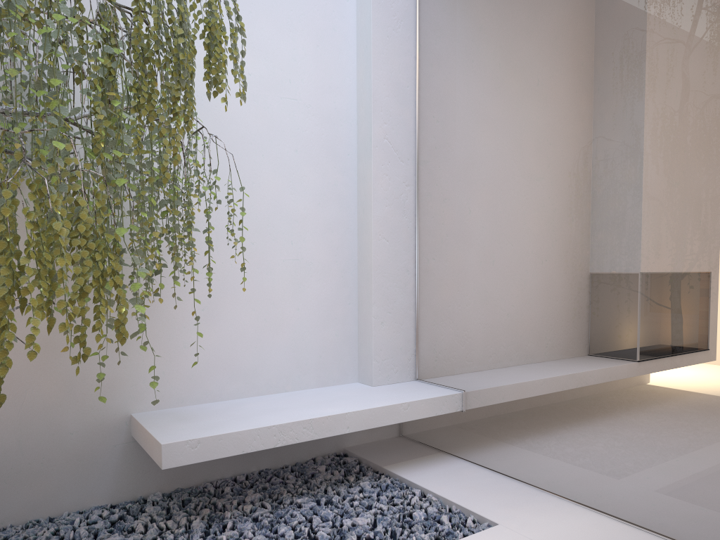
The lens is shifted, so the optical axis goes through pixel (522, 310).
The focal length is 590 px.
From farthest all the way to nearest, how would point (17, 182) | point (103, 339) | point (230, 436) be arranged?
point (103, 339), point (230, 436), point (17, 182)

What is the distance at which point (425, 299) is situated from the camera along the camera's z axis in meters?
3.55

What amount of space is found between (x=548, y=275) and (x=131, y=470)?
7.18 feet

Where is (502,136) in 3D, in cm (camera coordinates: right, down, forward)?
(-14, -87, 297)

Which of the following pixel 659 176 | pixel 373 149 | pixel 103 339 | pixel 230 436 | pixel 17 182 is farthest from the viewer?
pixel 373 149

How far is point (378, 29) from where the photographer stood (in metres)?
3.36

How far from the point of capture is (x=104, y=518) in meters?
2.63

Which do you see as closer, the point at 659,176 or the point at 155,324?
the point at 659,176

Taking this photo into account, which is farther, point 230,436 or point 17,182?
point 230,436

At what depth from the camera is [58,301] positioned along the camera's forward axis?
1321 mm

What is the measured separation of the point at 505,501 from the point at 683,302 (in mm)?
1223

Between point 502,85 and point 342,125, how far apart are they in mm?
1069

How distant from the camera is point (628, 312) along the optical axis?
242 cm

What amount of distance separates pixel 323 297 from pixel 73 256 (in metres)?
2.01

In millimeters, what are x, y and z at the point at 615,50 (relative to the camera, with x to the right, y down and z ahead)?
(345, -1064, 2422)

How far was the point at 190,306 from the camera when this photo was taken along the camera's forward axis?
297 centimetres

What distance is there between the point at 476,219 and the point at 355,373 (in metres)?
1.23

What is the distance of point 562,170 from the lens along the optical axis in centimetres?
267

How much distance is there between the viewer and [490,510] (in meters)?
2.61

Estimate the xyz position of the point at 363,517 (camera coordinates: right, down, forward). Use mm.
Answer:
(-694, 907, 2587)

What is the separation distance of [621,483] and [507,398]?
78 cm

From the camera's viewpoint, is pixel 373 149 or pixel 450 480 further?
pixel 373 149

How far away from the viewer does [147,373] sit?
9.37 feet
